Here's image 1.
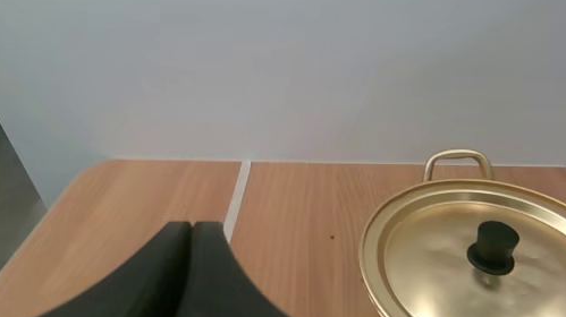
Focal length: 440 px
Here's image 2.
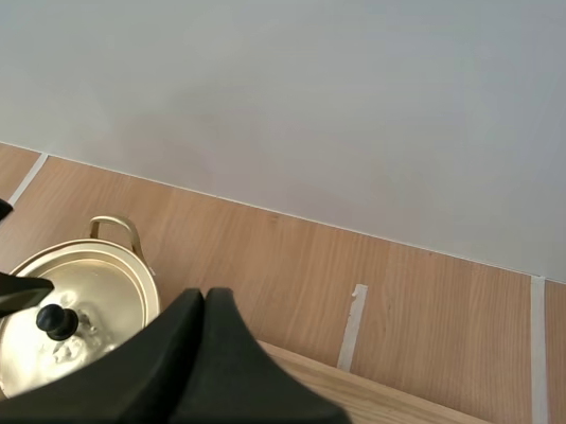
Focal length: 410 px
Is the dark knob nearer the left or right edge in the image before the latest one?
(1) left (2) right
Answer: 2
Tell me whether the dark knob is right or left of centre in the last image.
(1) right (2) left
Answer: 2
